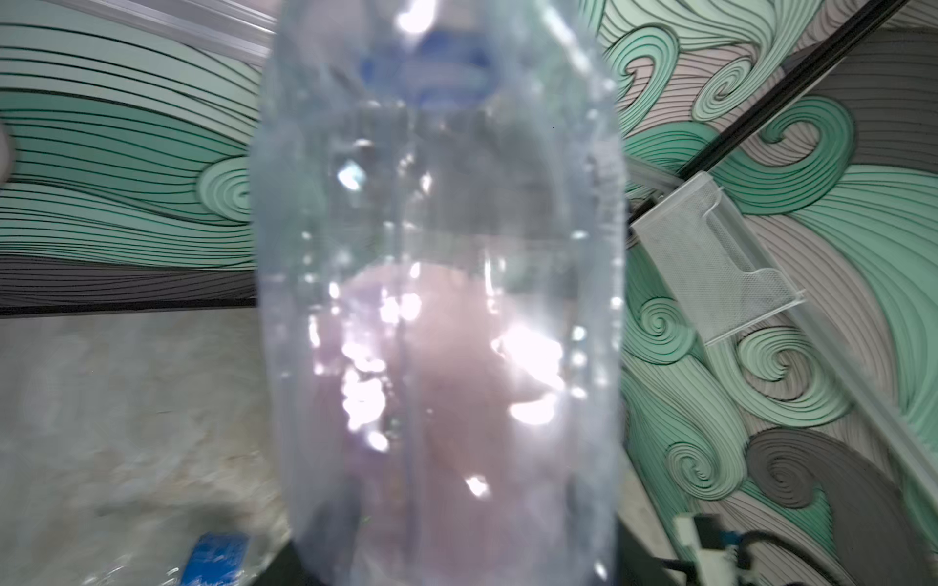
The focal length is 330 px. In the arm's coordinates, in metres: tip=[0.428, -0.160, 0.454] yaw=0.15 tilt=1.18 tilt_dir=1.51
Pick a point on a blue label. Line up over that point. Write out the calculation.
Blue label: pixel (213, 558)
Going straight down, the gripper lands at: (296, 557)
Gap right in the picture ≈ -0.084 m
Gap up in the picture ≈ -0.003 m
Picture right, in the arm's axes = (cos(yaw), sin(yaw)) = (cos(0.15), sin(0.15)) = (0.989, 0.149)
Picture up, in the arm's axes = (-sin(yaw), cos(yaw)) = (-0.149, 0.989)
Move = gap right × picture right + gap up × picture up = -0.084 × (0.989, 0.149) + (-0.003) × (-0.149, 0.989) = (-0.083, -0.015) m
New position = tip + move = (0.428, -0.160) + (-0.083, -0.015) = (0.345, -0.175) m
Length of the move = √((-0.083)² + (-0.015)²) = 0.084 m
Lined up before the move (within 0.02 m)? 0.084 ≥ 0.02, so no
